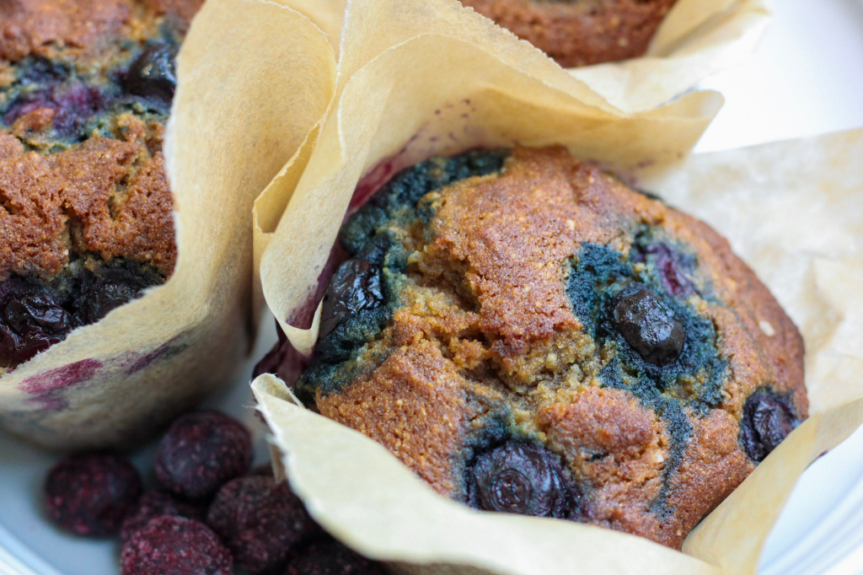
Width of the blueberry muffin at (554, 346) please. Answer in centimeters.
Looks like 7.1 centimeters.

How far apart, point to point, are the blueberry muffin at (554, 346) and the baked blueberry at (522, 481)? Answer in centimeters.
roughly 2.1 centimeters

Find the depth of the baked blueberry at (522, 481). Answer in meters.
Depth: 0.165 meters.

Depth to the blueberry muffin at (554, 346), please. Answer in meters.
It's about 0.174 meters away.

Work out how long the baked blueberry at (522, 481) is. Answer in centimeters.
Estimated 1.5 centimeters.

